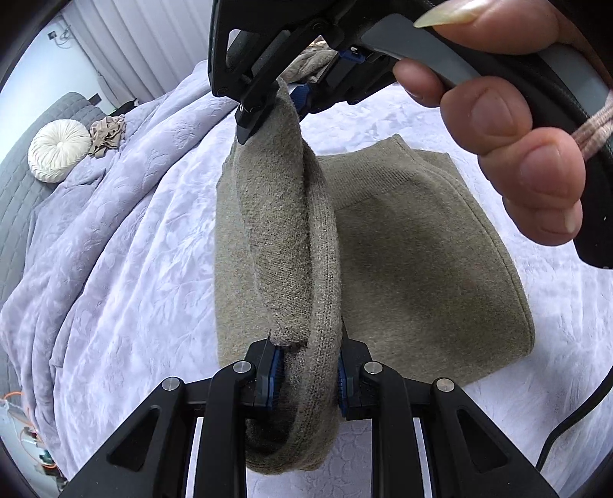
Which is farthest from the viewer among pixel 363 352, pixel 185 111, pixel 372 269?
pixel 185 111

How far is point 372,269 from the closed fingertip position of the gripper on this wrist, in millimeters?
77

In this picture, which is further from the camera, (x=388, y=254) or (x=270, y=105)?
(x=388, y=254)

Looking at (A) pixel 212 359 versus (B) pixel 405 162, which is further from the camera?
(B) pixel 405 162

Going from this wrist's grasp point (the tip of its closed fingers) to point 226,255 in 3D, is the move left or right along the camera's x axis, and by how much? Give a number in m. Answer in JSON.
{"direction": "left", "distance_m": 0.065}

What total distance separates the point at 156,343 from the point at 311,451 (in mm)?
220

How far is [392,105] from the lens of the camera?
10.70 inches

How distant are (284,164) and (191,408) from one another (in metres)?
0.109

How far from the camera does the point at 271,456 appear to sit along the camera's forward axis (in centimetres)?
7.0

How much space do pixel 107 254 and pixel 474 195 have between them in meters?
0.533

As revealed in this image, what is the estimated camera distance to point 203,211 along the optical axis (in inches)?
10.89

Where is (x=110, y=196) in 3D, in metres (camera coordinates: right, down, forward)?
(-0.357, -0.117, 0.304)

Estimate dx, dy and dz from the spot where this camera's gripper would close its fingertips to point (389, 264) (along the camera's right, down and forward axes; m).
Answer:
(0.064, -0.032, 0.048)

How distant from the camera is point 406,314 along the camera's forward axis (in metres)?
0.160

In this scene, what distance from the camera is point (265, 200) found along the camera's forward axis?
10.5cm

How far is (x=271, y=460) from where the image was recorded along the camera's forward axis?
0.070 m

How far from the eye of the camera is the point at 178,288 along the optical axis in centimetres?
23.7

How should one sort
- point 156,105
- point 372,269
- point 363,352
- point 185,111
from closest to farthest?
point 363,352
point 372,269
point 185,111
point 156,105

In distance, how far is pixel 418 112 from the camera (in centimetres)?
25.2

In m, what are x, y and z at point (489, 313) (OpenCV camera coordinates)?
(0.140, 0.040, 0.140)

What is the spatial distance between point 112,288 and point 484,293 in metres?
0.459

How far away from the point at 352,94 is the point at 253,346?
14.0 cm

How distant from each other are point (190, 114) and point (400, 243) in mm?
463

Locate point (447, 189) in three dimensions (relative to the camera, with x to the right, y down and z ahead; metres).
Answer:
(0.132, -0.068, 0.190)

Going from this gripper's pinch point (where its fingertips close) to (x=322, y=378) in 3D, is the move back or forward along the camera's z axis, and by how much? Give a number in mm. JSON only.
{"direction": "back", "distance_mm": 54}

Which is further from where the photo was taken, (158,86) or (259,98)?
(158,86)

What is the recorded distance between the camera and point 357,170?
228mm
